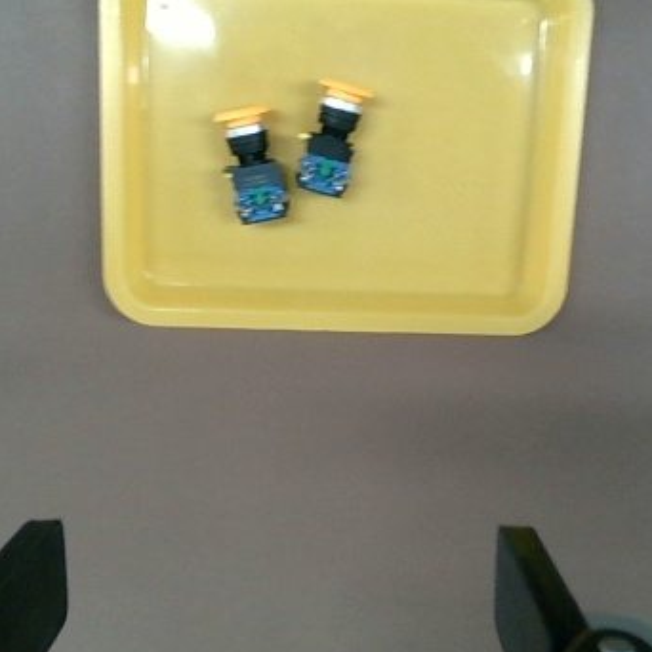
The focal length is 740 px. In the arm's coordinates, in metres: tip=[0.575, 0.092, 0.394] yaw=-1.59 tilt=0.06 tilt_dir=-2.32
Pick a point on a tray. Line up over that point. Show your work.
Tray: at (485, 235)
Spot straight below the gripper: (294, 271)
Offset right in the image ~ 0.145 m
Offset up in the image ~ 0.026 m
Image right, in the arm's axes = (cos(yaw), sin(yaw)) = (cos(-1.59), sin(-1.59)) = (-0.019, -1.000)
Image up, in the arm's axes = (-sin(yaw), cos(yaw)) = (1.000, -0.019)
Move = offset right * image right + offset up * image up = 0.145 * (-0.019, -1.000) + 0.026 * (1.000, -0.019) = (0.023, -0.145) m
New position = tip + move = (0.575, 0.092) + (0.023, -0.145) = (0.598, -0.053) m
Length of the move = sqrt(0.023**2 + (-0.145)**2) = 0.147 m
Lined up before the move (within 0.02 m)? 0.147 >= 0.02, so no
